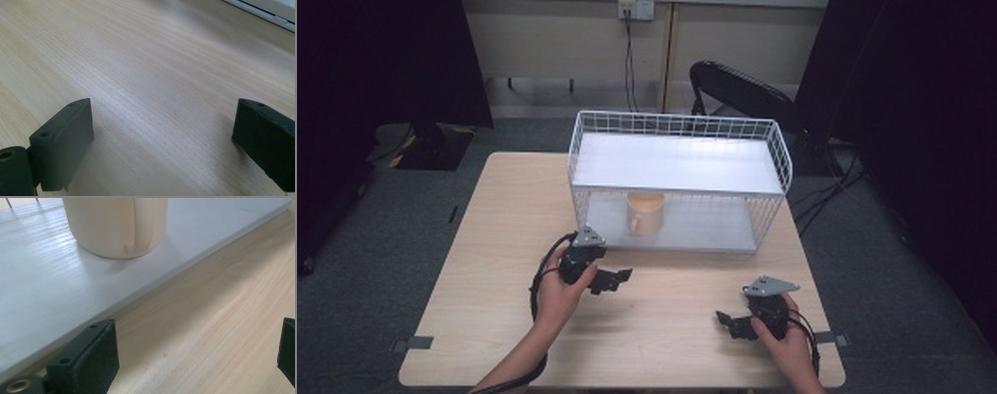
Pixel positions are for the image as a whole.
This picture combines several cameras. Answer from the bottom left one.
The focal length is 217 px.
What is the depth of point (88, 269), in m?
0.179
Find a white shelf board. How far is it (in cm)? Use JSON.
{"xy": [21, 298], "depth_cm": 15.4}
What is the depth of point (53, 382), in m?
0.064
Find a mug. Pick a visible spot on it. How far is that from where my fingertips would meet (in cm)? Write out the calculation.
Where the fingertips would meet: pixel (196, 331), depth ≈ 11.4 cm
Mug: pixel (116, 225), depth ≈ 16.4 cm
Forward = object depth − fingertip depth = 16.4 − 11.4 = 5.0 cm
Right of the fingertips ≈ -5.6 cm
Down from the fingertips ≈ -7.8 cm
Distance = √(forward² + right² + down²) = √(5.0² + (-5.6)² + (-7.8)²) = 10.8 cm
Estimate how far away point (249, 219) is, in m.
0.261
